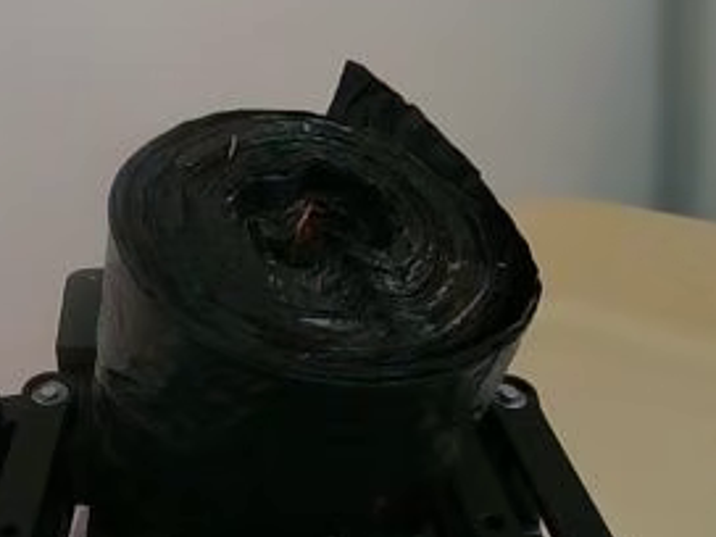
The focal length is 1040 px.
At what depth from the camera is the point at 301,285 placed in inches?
4.69

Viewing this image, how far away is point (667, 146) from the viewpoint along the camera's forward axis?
0.896 metres

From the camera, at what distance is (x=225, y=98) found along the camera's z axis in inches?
20.66

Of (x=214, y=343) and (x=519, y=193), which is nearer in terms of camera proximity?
(x=214, y=343)

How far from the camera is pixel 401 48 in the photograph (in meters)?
0.620

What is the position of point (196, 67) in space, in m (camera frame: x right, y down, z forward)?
(-0.080, -0.099, 0.503)

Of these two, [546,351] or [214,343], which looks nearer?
[214,343]

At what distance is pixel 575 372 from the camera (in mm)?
670

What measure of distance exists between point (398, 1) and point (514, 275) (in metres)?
0.505

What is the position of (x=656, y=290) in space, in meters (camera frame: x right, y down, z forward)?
(0.184, 0.013, 0.685)

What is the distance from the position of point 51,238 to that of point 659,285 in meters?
0.397

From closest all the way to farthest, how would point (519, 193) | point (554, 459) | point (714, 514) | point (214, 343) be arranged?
point (214, 343) < point (554, 459) < point (714, 514) < point (519, 193)

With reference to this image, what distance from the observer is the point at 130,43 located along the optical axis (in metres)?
0.464

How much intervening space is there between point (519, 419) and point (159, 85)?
0.368 metres

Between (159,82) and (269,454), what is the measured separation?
1.297 feet

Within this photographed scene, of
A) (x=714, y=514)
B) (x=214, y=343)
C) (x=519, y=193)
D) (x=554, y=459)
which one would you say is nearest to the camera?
(x=214, y=343)

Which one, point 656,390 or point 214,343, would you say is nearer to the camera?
point 214,343

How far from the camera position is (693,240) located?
0.665 meters

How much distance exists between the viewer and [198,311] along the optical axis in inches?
4.37

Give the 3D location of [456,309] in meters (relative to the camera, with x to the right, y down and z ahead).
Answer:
(0.011, 0.005, 0.121)

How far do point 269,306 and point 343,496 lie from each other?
0.027 m

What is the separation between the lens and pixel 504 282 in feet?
0.415
